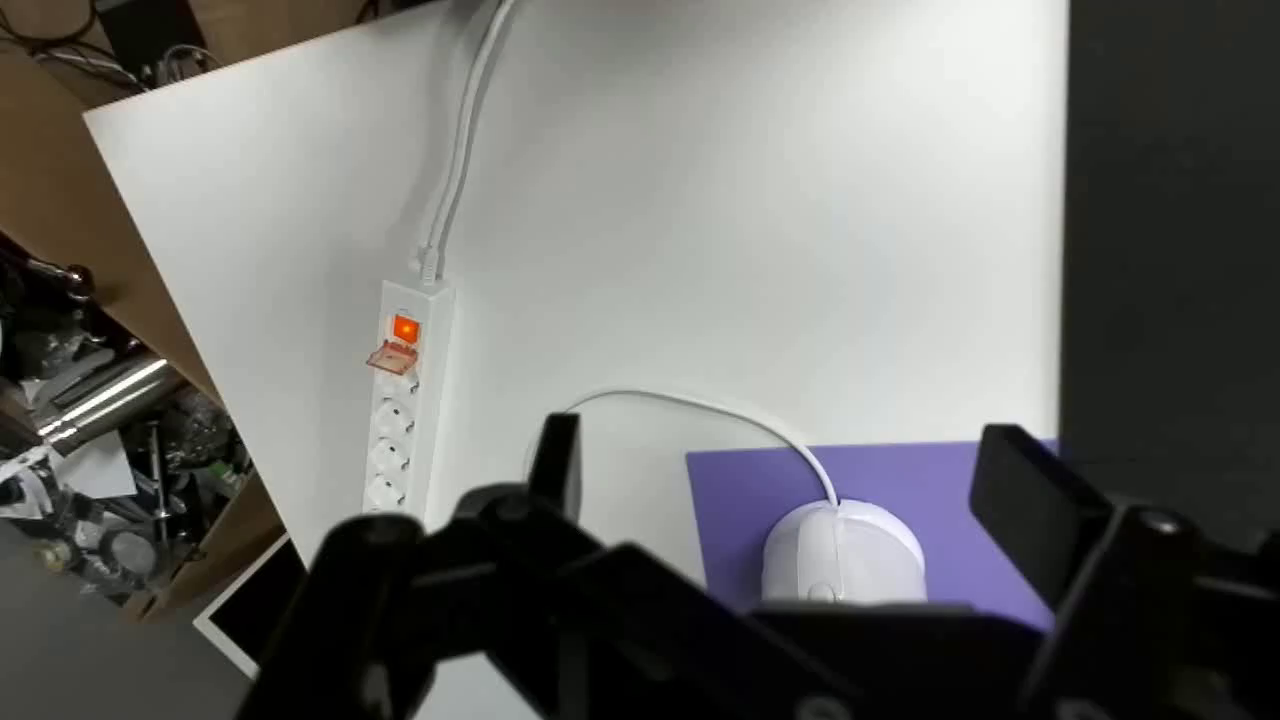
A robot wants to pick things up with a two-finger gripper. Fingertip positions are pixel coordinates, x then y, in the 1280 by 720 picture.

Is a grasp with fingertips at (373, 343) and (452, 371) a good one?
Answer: Yes

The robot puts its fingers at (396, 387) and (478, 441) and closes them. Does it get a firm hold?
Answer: No

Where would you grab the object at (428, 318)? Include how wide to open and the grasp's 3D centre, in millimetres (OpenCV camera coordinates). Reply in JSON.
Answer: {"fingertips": [[369, 370], [452, 391]], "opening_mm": 80, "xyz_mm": [-208, 16, 653]}

